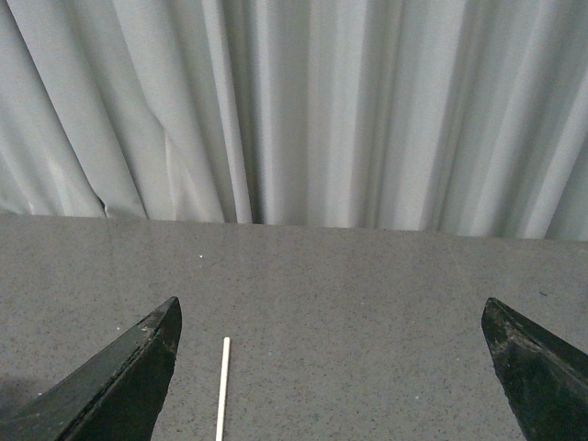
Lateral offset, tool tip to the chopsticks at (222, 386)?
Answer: Best guess: 8.6 cm left.
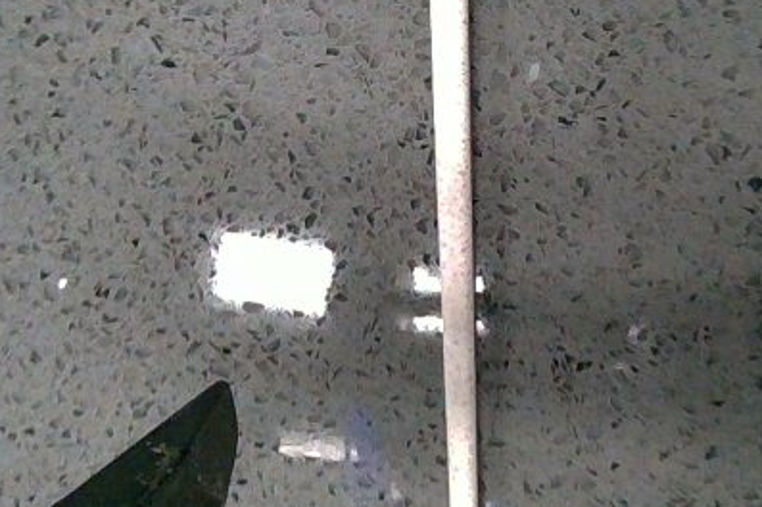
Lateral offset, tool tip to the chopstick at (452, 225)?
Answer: Best guess: 1.2 cm left.
